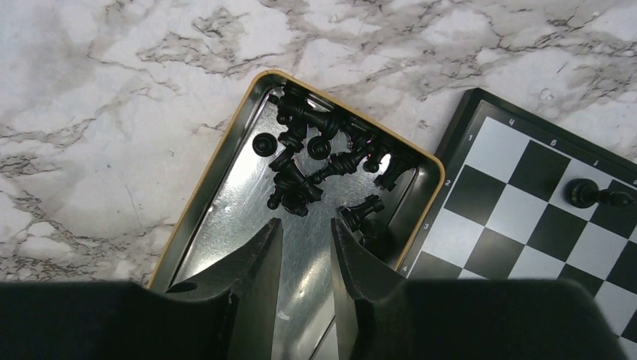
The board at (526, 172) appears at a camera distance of 8 inches.
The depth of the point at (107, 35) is 8 inches.
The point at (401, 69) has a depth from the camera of 8 inches.
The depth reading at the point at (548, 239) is 9 inches.
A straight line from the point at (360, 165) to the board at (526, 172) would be 4 inches long.
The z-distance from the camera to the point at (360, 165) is 9 inches.
